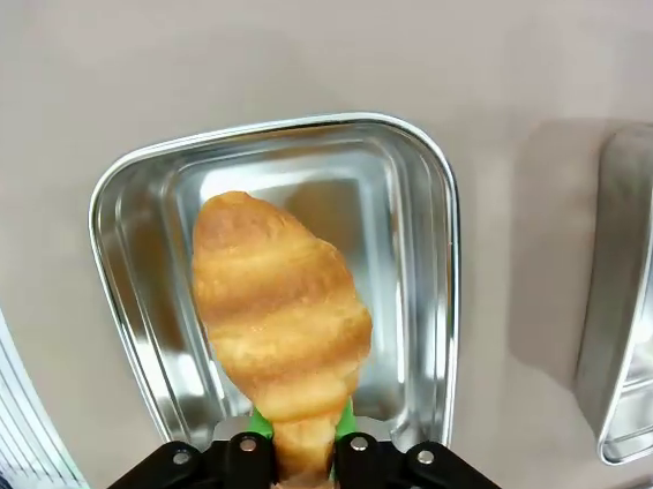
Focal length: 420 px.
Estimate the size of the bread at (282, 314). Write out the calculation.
Physical span ~ 7.1 cm
Endpoints: (229, 193), (334, 429)
Apparent span = sqrt((334 - 229)**2 + (429 - 193)**2) = 258 px
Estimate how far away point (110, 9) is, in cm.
15.6
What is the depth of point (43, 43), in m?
0.162
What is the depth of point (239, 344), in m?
0.104
